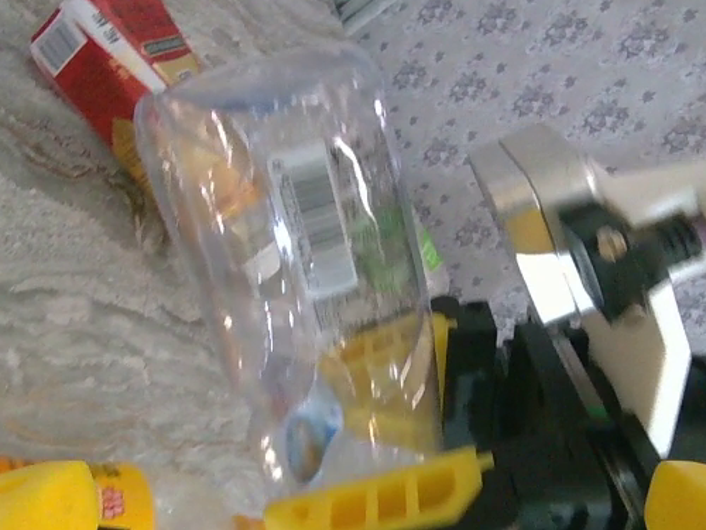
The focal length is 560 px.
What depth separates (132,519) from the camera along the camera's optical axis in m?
0.196

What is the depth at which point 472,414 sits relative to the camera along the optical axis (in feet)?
0.635

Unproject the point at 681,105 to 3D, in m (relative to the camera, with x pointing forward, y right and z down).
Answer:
(0.582, 0.348, -0.169)

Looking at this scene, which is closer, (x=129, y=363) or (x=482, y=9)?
(x=129, y=363)

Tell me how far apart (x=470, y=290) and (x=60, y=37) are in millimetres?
540

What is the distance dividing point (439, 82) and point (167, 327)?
541mm

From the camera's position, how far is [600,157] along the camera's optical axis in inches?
24.67

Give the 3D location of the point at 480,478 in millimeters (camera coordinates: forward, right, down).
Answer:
(129, 30, 51)

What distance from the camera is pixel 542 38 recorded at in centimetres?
65.7

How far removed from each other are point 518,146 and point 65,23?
0.254 m

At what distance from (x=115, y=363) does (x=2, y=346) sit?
5.3 centimetres

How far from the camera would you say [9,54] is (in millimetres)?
305

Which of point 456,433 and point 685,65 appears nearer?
point 456,433

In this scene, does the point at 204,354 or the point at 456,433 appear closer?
the point at 456,433

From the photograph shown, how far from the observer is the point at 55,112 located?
1.032ft

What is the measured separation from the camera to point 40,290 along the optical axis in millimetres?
267

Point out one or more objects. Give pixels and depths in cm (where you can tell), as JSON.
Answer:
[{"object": "red box", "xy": [117, 37], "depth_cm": 28.7}, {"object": "white barcode label", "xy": [316, 214]}]

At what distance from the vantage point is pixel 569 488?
0.395 feet
